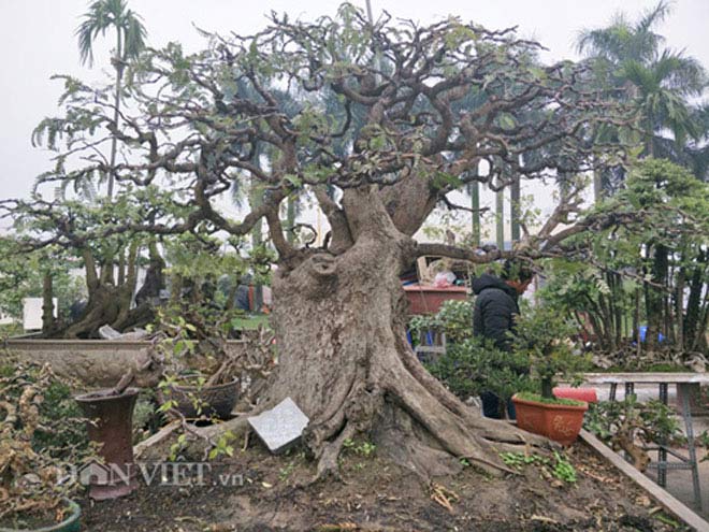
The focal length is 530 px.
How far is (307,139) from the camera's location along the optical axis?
10.9 ft

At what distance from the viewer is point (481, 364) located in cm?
398

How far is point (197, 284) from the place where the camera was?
7.50 metres

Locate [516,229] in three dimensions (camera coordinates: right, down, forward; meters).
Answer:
(4.82, -1.09, 15.69)

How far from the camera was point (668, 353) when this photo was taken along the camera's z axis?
562 centimetres

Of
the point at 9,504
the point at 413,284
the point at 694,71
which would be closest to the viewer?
the point at 9,504

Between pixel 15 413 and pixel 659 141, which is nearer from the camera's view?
pixel 15 413

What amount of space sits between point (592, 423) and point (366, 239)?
2.26m

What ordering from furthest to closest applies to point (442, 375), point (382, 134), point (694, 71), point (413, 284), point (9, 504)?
point (694, 71) → point (413, 284) → point (442, 375) → point (382, 134) → point (9, 504)

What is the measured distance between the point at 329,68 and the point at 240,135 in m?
0.76

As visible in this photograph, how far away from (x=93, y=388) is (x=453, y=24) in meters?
5.42

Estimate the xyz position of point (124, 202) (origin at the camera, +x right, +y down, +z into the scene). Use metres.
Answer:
(-1.41, -0.39, 3.22)

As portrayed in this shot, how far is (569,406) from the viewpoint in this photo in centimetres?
337

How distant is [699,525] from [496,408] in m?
2.12

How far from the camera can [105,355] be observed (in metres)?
6.16

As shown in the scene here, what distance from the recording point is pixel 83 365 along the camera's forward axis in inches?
243

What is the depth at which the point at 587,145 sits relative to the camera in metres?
4.34

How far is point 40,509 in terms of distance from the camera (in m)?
2.07

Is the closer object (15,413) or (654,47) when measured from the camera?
(15,413)

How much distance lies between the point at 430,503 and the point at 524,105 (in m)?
3.03

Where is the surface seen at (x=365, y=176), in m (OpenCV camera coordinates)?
(0.06, -0.51, 3.00)

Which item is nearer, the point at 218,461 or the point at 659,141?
the point at 218,461

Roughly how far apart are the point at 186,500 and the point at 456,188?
2.59 m
